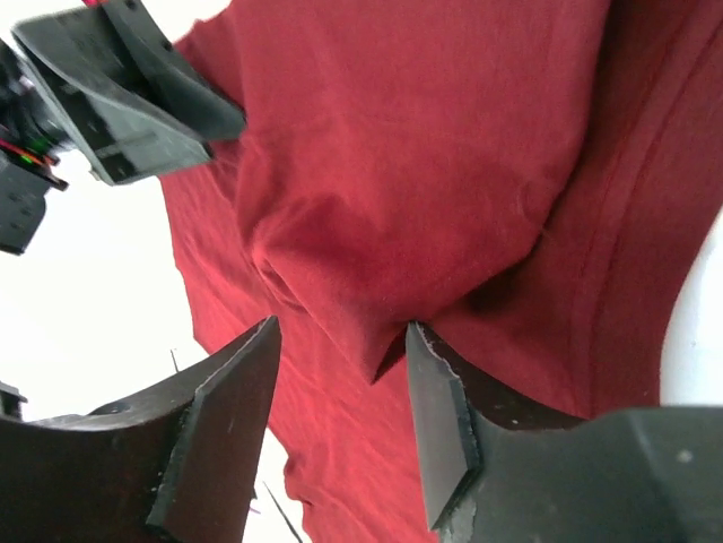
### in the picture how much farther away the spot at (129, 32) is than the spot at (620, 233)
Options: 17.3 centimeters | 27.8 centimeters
17.3 centimeters

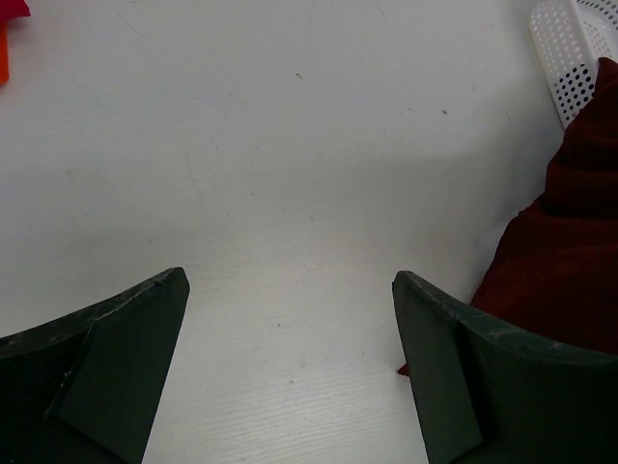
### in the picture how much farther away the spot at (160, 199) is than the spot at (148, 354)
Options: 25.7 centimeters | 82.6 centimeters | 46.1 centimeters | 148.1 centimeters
25.7 centimeters

